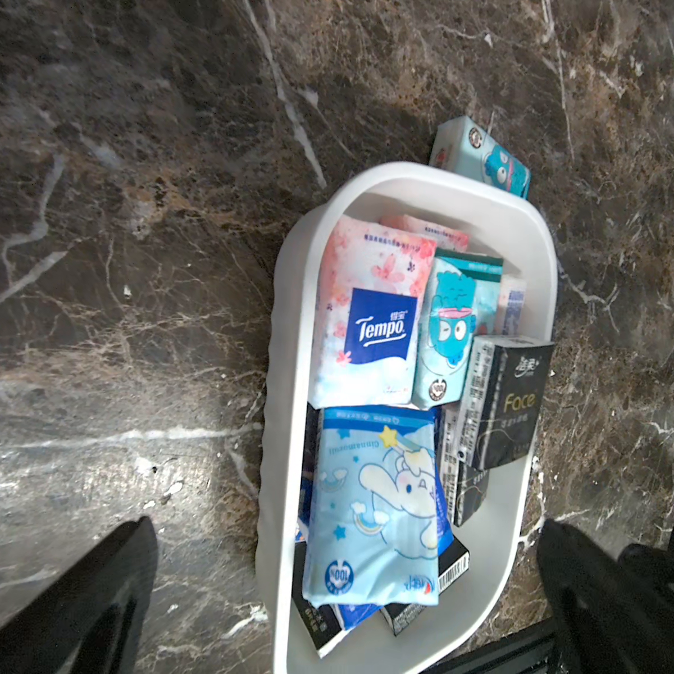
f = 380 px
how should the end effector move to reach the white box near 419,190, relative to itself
right 2.9 cm, up 6.2 cm, forward 11.7 cm
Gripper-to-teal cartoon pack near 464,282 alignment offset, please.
right 5.2 cm, up 2.4 cm
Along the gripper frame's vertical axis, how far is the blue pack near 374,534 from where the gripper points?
down 6.4 cm
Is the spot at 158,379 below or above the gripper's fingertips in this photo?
above
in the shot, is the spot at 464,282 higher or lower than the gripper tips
higher
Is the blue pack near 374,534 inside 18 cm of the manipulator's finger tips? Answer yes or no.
yes
